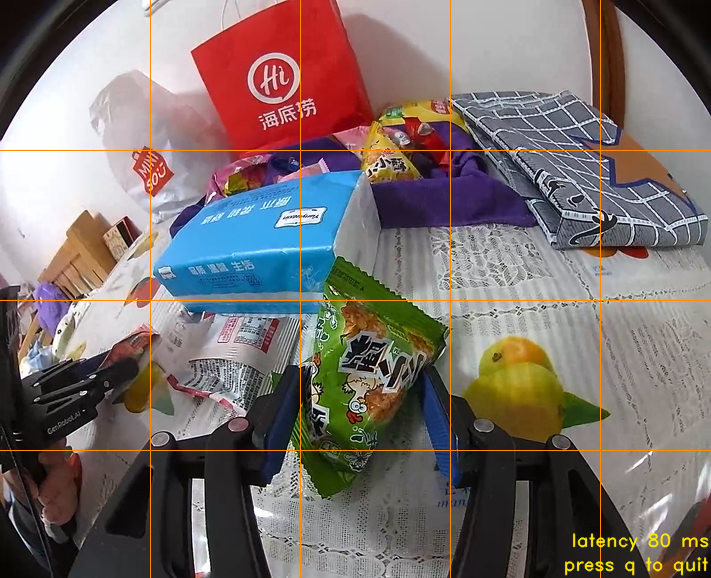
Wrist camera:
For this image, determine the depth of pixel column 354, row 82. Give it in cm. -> 28.1 cm
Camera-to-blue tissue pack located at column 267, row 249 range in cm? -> 13.0 cm
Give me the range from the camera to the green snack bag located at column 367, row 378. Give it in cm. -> 9.5 cm
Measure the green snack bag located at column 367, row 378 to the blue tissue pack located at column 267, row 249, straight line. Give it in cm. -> 8.1 cm
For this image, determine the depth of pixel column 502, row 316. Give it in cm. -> 13.7 cm
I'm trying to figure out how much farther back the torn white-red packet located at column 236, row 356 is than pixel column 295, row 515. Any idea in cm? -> 4.6 cm
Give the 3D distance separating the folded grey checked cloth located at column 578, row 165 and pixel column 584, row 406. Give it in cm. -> 24.5 cm
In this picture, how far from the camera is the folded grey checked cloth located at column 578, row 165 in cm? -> 19.0 cm
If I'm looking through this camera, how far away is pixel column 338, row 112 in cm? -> 31.9 cm
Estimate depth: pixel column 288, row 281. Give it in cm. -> 14.3 cm
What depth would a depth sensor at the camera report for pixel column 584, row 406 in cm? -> 9.1 cm
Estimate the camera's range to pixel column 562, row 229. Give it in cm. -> 14.2 cm
